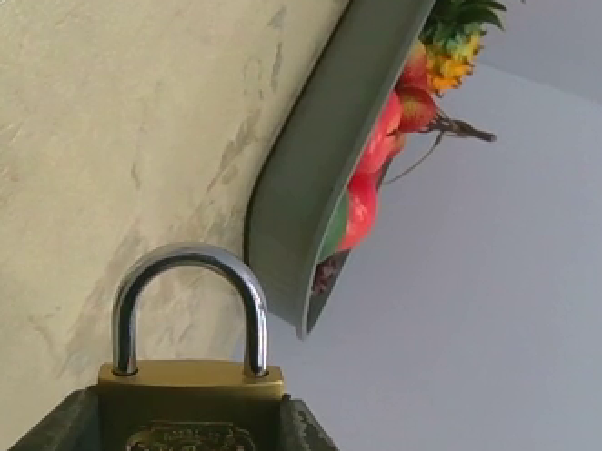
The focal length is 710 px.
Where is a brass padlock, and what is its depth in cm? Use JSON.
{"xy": [188, 424], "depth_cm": 14.1}
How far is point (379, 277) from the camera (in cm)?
76.0
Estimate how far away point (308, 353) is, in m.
0.752
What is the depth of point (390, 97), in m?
0.503
